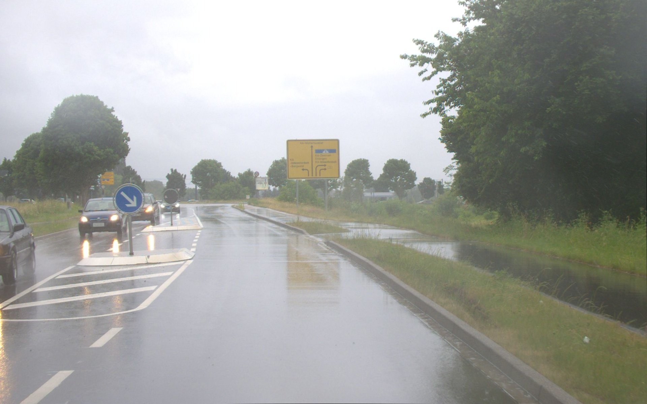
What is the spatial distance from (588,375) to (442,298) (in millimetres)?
5871

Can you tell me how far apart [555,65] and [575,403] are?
25966mm

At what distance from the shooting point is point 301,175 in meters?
78.7

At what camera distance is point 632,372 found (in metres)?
8.76

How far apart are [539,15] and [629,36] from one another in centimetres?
251

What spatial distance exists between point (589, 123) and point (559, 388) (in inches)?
1245

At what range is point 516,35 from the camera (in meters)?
33.5

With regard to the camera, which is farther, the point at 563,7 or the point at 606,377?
the point at 563,7

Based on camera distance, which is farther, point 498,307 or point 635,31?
point 635,31

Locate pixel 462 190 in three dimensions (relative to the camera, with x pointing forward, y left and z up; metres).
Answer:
(62.89, -7.71, 0.43)

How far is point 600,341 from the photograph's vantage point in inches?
407

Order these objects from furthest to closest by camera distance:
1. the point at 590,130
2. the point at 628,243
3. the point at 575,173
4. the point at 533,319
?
the point at 575,173
the point at 590,130
the point at 628,243
the point at 533,319

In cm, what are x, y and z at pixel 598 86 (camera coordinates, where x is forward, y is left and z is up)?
(3079, -739, 296)

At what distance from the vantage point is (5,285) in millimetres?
24288

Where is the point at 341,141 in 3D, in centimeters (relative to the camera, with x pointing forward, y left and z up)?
(7892, -138, 381)

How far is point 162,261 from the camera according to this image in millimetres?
24367

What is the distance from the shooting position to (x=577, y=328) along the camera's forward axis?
11480mm

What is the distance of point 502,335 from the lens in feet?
37.0

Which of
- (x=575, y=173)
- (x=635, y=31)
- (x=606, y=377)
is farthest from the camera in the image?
(x=575, y=173)

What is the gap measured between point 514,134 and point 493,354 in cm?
2579

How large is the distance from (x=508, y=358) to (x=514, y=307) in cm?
323

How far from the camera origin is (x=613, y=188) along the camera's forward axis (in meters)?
41.6

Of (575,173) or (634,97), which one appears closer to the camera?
(634,97)
